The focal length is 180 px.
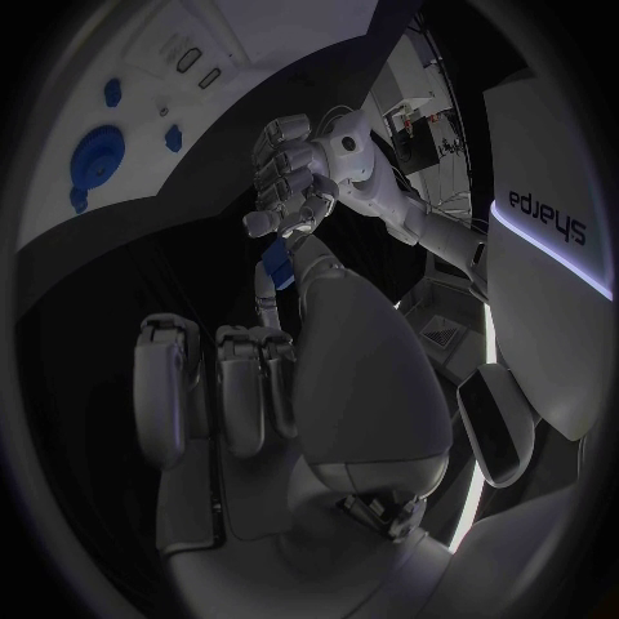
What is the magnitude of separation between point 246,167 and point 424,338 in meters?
3.29

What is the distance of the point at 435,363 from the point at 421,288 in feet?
4.61

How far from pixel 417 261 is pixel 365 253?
0.68m

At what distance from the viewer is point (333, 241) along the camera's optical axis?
43.29 inches

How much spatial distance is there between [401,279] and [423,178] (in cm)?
263.7

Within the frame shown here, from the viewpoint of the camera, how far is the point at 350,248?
1.15m

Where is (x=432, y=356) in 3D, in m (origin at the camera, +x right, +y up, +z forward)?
(2.065, -0.623, 2.335)

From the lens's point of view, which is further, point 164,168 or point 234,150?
point 234,150

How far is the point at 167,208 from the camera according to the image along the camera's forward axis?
0.29m

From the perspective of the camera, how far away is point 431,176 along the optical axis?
2397 millimetres

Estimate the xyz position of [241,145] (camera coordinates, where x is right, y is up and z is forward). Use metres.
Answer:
(-0.130, 0.270, 0.285)

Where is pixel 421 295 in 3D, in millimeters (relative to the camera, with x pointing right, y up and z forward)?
(2491, 214, 3250)

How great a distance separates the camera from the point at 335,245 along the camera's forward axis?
1110 mm

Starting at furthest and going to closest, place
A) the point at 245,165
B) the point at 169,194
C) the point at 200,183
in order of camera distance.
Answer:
1. the point at 245,165
2. the point at 200,183
3. the point at 169,194

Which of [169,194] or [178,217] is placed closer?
[169,194]

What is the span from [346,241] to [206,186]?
0.95 m

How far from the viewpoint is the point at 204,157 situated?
23.8 cm

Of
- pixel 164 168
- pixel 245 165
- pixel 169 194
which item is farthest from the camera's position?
pixel 245 165

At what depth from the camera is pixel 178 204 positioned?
31.4 centimetres

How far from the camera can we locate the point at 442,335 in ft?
8.03

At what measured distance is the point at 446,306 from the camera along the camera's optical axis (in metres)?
2.77

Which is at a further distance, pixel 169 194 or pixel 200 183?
pixel 200 183

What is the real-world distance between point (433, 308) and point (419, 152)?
107.85 inches
